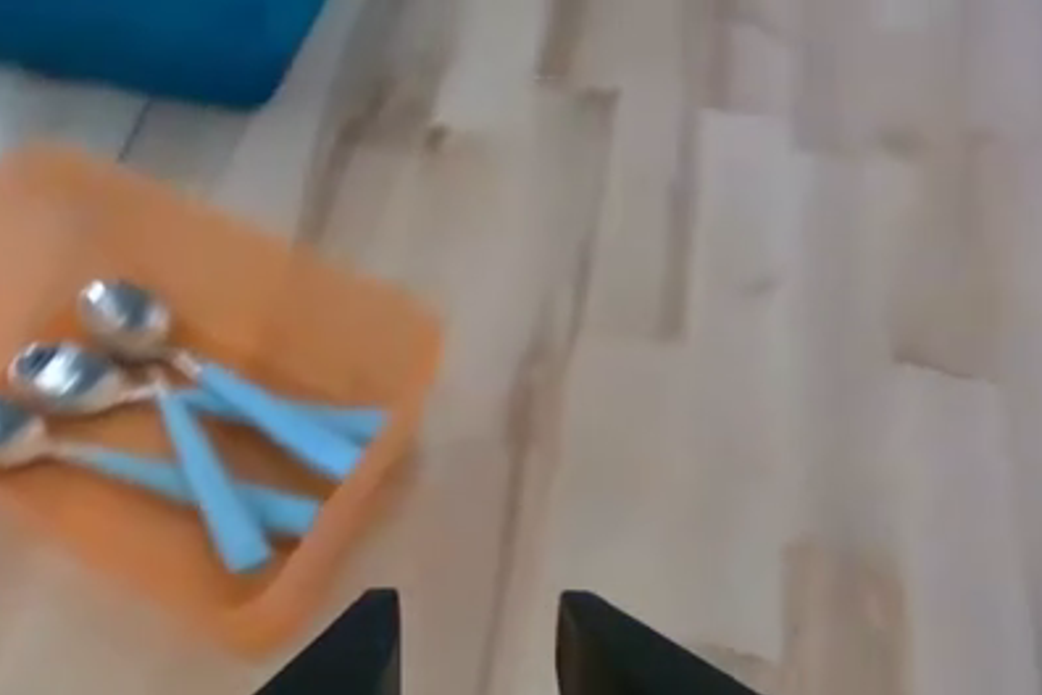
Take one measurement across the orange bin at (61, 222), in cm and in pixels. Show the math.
Real size ≈ 13.4 cm
Edges: (33, 526), (210, 209)
Size in the image = √((210 − 33)² + (526 − 209)²) = 363 px
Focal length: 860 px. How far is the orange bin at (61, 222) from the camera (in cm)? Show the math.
Depth = focal length × real size ÷ size in the image = 860 × 13.4 ÷ 363 = 31.7 cm
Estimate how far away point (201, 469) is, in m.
0.302
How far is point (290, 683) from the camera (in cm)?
7.7
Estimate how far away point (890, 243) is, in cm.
38.6
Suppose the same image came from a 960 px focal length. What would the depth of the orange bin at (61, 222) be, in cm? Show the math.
Depth = focal length × real size ÷ size in the image = 960 × 13.4 ÷ 363 = 35.4 cm
